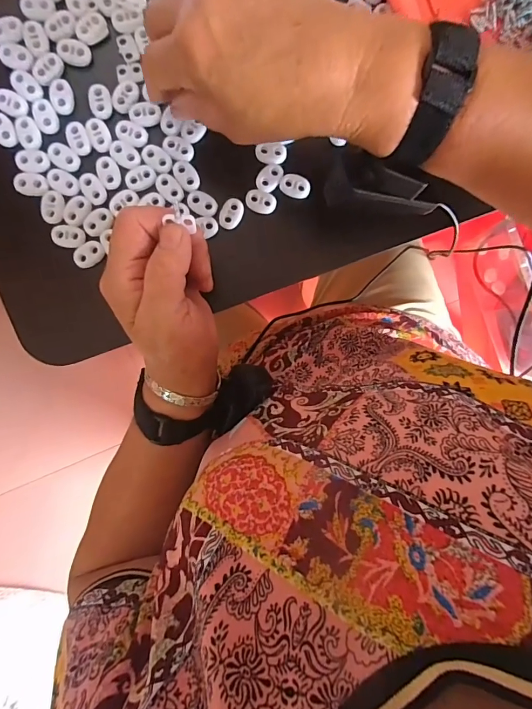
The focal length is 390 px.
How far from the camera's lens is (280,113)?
8.09 inches

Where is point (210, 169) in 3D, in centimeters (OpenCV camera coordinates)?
(-4.3, -14.3, 30.0)

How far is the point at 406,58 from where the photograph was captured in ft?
0.62

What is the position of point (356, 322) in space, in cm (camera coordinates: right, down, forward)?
(9.1, -3.2, 39.2)

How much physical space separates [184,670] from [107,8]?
409mm

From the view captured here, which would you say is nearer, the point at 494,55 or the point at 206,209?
the point at 494,55

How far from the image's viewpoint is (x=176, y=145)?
0.925ft

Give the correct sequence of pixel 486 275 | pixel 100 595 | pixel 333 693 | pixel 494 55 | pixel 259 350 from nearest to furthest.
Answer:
pixel 333 693 < pixel 494 55 < pixel 100 595 < pixel 259 350 < pixel 486 275

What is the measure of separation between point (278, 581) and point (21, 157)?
31.9 cm

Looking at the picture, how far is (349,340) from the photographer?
13.90 inches

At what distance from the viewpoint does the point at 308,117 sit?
0.676 ft

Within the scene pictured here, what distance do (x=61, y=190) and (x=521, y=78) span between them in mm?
287

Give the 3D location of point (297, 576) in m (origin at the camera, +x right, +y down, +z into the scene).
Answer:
(0.016, 0.112, 0.195)

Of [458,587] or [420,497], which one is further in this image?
[420,497]

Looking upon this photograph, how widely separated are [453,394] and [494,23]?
0.943ft

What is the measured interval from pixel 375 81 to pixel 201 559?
0.26 meters

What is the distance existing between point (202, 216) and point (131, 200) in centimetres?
5.2

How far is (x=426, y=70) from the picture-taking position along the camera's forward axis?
0.19m

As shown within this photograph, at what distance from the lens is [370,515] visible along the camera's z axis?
19.5 centimetres

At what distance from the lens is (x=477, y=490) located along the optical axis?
19.0 cm

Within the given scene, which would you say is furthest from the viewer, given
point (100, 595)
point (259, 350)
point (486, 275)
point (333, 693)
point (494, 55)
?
point (486, 275)

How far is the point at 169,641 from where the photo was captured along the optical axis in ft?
0.65

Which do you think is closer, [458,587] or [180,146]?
[458,587]
